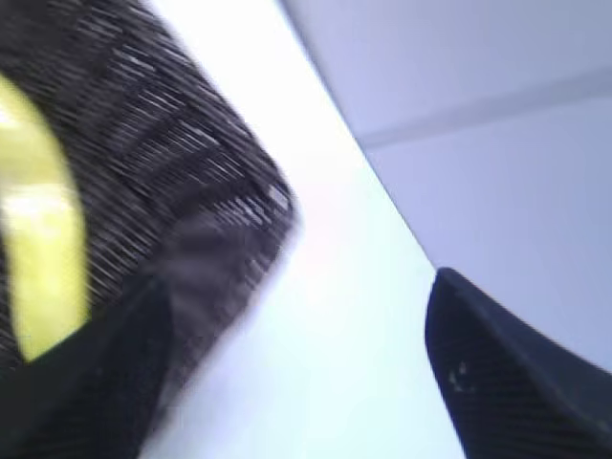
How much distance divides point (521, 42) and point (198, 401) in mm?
321

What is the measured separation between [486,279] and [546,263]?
6.7cm

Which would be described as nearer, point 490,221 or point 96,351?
point 96,351

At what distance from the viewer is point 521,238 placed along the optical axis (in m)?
0.411

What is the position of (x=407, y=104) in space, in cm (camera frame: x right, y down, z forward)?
(8.7, -9.4, 41.1)

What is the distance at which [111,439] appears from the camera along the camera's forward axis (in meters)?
0.086

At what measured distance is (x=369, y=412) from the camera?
37.2 centimetres

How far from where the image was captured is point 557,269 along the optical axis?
0.405 meters

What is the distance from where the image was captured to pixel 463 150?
1.308ft

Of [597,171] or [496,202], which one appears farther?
[496,202]

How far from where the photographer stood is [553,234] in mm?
388

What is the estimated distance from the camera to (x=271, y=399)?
1.085ft

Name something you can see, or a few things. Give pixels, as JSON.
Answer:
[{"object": "banana", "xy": [38, 221]}, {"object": "basket", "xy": [220, 182]}]

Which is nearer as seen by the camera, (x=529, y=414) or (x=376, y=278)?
(x=529, y=414)

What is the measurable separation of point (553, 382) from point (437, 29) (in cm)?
33.7

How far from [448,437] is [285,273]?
21.6 cm

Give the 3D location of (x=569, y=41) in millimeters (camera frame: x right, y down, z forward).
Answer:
(166, -108, 301)

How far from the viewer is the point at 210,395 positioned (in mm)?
309
